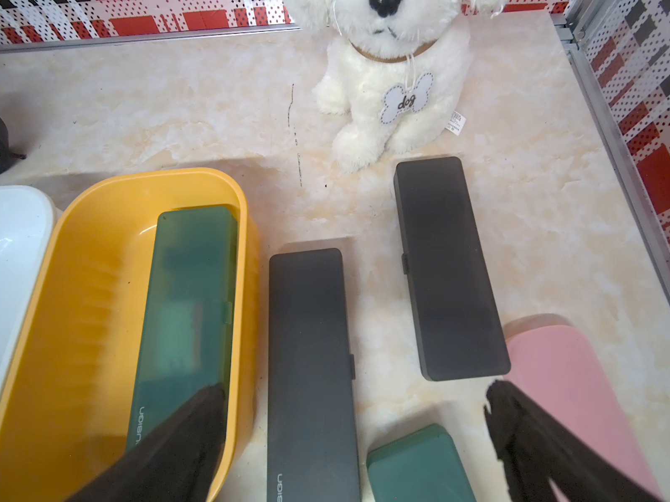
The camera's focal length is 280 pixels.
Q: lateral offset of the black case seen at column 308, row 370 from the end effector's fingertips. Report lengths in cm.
left: 3.8cm
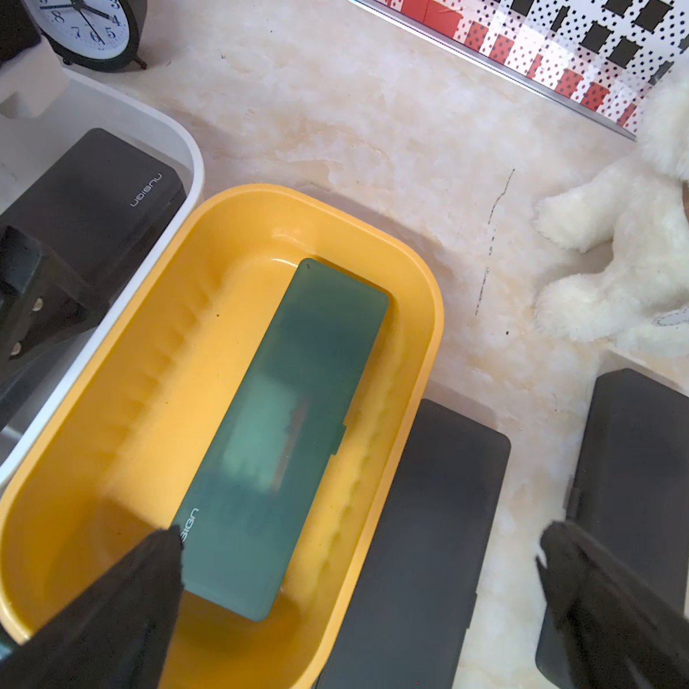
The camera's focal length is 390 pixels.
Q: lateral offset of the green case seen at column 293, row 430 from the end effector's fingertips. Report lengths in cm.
left: 4.1cm
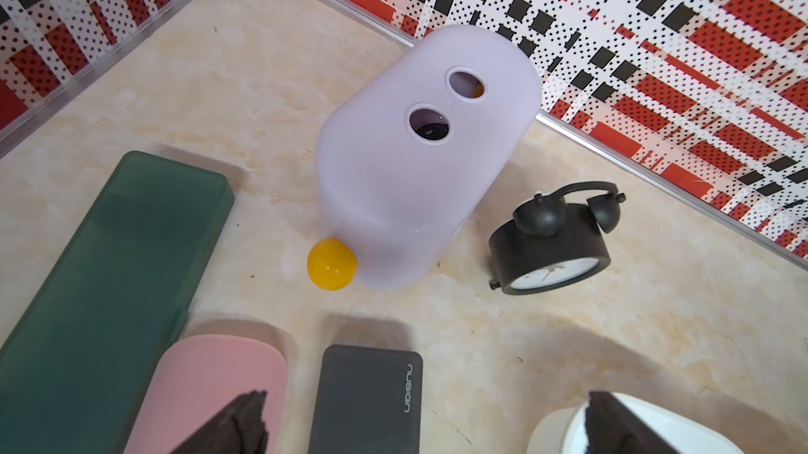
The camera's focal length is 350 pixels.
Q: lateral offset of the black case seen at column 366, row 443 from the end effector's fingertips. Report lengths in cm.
left: 3.4cm
